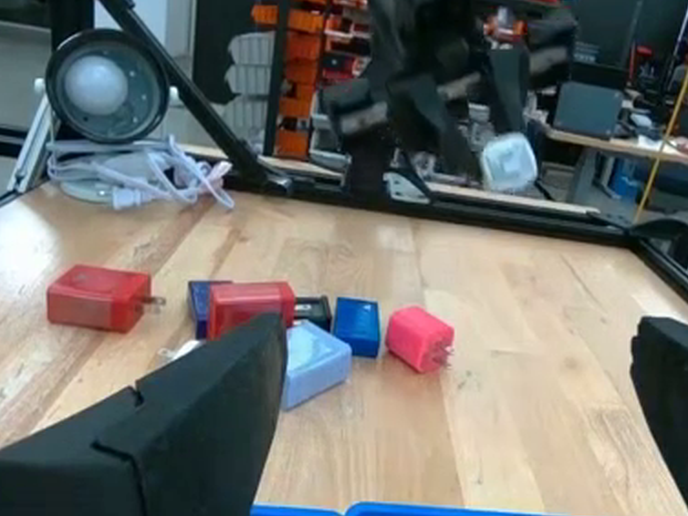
fingers-to-small red plug block @ <418, 340> vertical offset, tool frame (cm; count down as positive): +16.6
forward reach from fingertips to the small red plug block @ <418, 340> (cm): 27.4
